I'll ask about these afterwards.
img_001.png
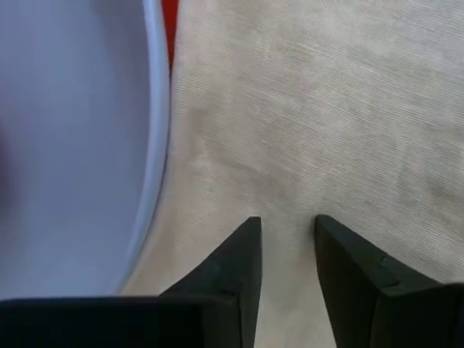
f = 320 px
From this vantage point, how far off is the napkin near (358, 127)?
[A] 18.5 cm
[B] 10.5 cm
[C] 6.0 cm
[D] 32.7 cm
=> B
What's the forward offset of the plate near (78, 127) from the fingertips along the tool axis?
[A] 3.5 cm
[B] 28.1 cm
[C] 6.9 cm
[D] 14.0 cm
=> A
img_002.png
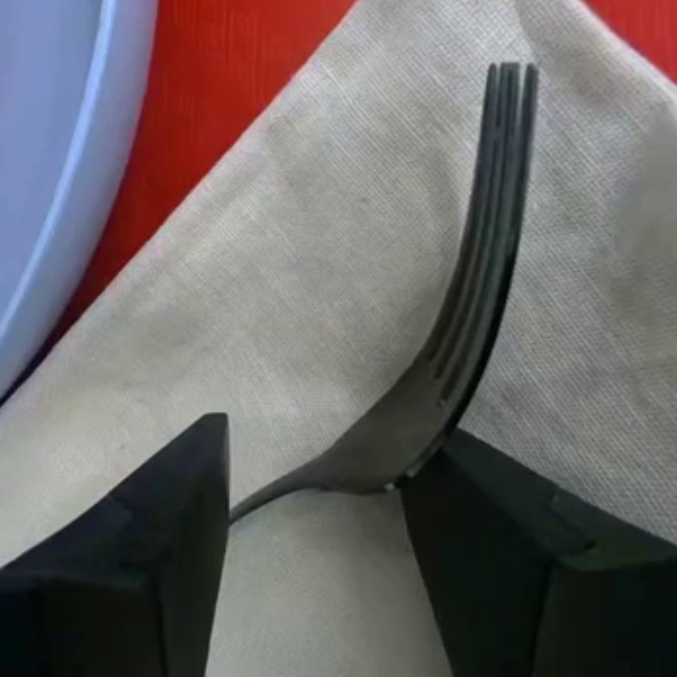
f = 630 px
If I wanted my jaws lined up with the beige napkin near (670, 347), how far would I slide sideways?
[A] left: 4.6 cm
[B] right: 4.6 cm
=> B
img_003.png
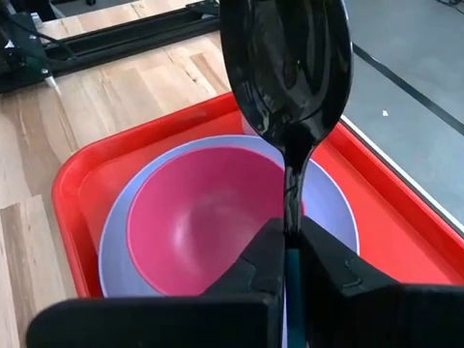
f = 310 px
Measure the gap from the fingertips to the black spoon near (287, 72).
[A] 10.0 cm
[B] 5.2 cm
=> B
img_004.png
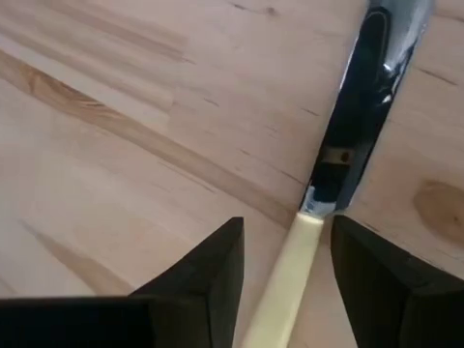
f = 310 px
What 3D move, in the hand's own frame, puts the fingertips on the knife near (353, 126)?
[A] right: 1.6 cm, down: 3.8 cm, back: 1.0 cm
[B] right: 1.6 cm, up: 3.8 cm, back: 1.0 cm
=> B
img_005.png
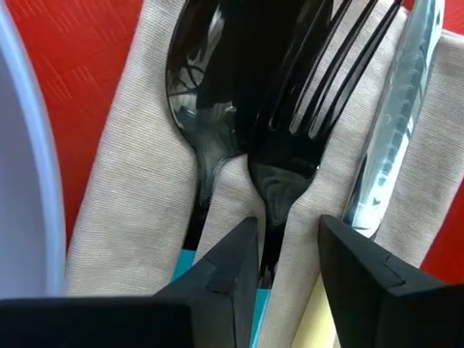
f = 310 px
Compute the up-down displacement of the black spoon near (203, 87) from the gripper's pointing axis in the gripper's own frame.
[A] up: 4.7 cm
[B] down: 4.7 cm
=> A
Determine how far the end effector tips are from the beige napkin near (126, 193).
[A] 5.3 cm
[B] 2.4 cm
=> A
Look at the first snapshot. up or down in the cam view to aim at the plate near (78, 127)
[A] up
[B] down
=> A
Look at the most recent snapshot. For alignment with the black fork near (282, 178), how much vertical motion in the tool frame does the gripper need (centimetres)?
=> Up: 1.9 cm.
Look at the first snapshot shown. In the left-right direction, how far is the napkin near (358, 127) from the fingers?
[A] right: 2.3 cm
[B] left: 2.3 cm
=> A
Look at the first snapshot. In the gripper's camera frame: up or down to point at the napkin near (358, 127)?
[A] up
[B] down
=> A
